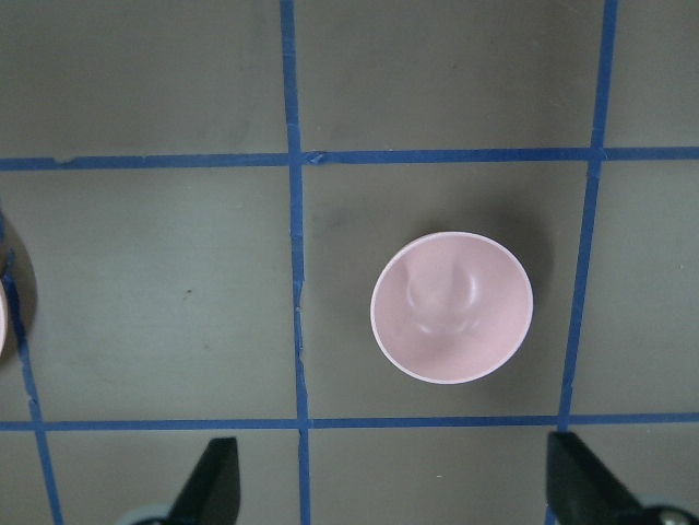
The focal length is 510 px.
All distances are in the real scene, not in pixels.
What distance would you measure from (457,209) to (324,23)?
17.2 cm

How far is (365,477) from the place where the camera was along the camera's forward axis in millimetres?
476

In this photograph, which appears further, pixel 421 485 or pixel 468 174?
pixel 421 485

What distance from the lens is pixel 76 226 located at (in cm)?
41.1

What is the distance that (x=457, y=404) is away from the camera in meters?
0.455

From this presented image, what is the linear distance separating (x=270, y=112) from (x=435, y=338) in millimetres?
224

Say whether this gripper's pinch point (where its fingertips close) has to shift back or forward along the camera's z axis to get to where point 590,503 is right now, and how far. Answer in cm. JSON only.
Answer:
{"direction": "back", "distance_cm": 4.2}

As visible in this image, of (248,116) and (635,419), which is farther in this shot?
(635,419)

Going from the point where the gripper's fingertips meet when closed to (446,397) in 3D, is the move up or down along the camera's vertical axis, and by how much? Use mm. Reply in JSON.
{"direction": "down", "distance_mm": 61}

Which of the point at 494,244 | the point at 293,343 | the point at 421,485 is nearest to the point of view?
the point at 494,244

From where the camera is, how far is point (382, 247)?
0.416 m

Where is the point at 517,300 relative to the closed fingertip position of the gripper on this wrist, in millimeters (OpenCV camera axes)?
(113, -31, 222)

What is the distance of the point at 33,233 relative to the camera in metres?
0.412

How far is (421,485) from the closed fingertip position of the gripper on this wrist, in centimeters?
35.5

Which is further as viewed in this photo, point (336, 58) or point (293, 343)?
point (293, 343)

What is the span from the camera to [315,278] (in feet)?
1.388

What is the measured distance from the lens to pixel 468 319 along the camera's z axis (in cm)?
42.2

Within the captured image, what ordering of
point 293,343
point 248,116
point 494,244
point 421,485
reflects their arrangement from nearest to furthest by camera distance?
point 494,244 → point 248,116 → point 293,343 → point 421,485

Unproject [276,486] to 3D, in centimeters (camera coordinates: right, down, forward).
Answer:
(-7.0, 20.9, 47.9)

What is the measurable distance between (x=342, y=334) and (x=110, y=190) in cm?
22.1

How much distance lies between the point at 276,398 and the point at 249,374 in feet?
0.109

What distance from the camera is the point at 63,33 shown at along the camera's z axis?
372 millimetres

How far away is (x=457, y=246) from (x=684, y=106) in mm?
201

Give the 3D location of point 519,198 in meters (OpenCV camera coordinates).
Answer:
(0.134, -0.052, 0.404)

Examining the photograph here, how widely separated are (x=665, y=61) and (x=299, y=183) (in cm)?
28.9

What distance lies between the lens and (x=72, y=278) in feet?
1.386

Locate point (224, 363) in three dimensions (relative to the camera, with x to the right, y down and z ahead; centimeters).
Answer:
(-11.1, 8.7, 44.4)
